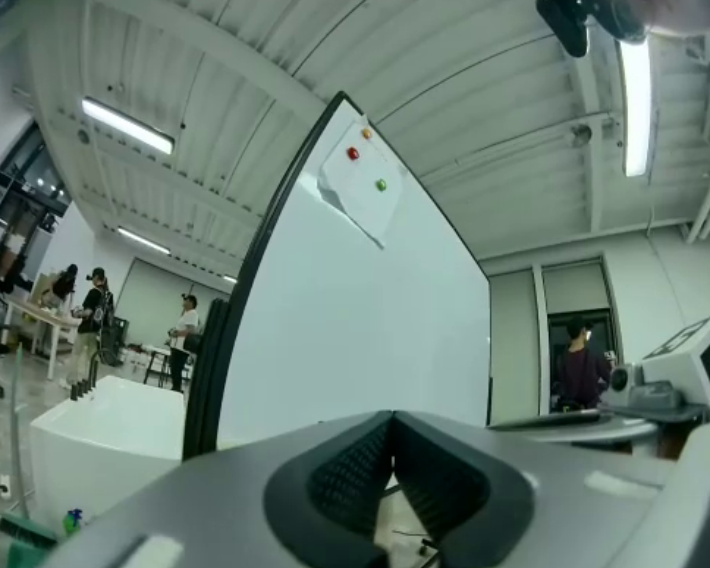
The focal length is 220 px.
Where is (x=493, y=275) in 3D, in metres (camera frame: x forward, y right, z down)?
(2.380, 1.682, -0.139)

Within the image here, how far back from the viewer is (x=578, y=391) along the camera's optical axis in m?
1.019

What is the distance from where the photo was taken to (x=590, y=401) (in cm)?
92.4

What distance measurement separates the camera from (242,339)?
0.256 metres

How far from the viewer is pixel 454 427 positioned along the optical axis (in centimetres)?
7.2

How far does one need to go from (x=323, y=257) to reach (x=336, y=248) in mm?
33

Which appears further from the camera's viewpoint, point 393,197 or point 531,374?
point 531,374

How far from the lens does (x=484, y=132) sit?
1308 mm

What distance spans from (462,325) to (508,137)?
1.549 meters

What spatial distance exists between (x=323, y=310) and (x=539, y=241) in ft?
8.839

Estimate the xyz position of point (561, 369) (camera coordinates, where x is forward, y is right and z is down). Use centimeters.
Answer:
(120.4, 160.8, 65.2)

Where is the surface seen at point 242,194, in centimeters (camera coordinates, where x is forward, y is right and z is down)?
(253.3, -135.6, -107.5)

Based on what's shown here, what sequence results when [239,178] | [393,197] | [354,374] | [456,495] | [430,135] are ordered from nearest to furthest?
[456,495], [354,374], [393,197], [430,135], [239,178]

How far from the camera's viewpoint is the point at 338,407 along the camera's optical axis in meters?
0.328

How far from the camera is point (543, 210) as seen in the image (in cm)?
169.1

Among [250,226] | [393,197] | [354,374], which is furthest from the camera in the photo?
[250,226]

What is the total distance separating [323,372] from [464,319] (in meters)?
0.626

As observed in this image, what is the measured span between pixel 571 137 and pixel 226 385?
1.777m

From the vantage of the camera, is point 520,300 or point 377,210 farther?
point 520,300

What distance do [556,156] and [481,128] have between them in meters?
0.676

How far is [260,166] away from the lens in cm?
211.5

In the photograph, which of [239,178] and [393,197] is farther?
[239,178]

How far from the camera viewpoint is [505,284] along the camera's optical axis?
222.7 cm
